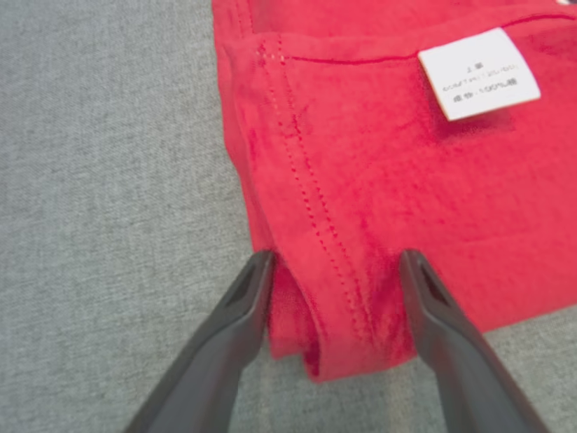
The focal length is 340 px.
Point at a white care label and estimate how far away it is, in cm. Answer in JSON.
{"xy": [475, 67], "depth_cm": 10.3}
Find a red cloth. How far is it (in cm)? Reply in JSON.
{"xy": [562, 197], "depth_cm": 10.8}
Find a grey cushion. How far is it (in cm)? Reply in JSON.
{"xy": [64, 240], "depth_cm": 11.4}
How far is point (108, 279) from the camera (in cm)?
11.0
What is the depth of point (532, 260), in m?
0.104
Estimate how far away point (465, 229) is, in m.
0.108
